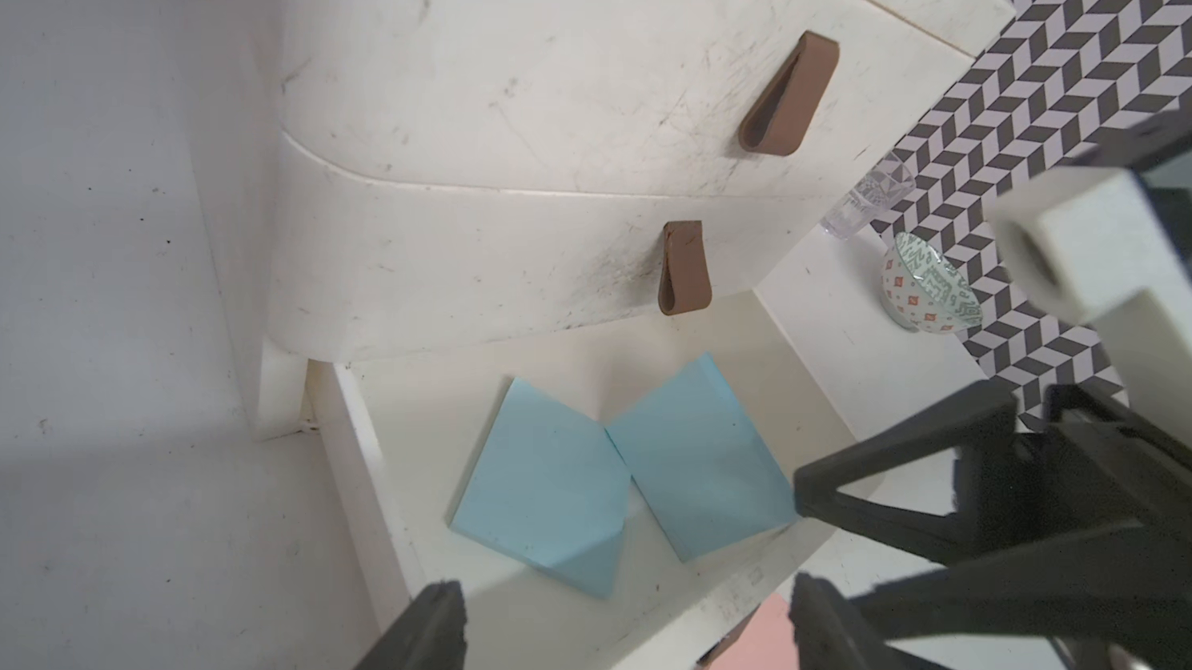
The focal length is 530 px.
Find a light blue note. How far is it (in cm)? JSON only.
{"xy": [546, 495], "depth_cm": 26.7}
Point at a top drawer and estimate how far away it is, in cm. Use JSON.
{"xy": [540, 27], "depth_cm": 11.5}
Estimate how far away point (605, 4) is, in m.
0.117
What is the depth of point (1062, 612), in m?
0.122
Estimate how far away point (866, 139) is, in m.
0.242
